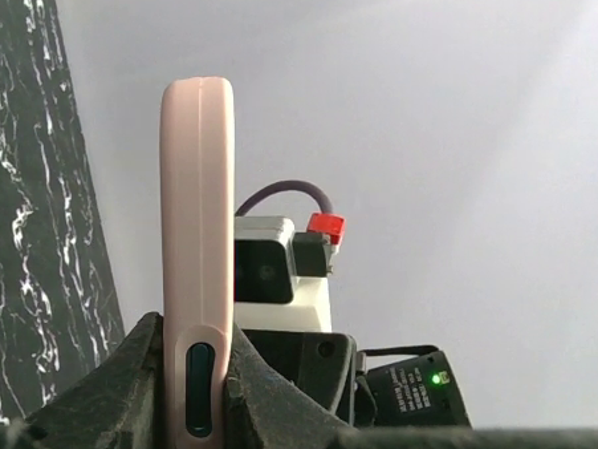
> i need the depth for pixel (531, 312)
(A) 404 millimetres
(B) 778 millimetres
B
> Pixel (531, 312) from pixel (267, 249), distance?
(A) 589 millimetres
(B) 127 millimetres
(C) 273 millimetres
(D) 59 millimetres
A
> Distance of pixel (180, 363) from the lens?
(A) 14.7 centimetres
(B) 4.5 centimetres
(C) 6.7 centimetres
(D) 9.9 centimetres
D
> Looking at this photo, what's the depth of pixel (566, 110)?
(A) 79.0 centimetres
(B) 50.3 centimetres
A
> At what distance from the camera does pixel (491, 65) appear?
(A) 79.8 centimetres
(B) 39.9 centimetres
A
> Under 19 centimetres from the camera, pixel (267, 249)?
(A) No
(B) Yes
A
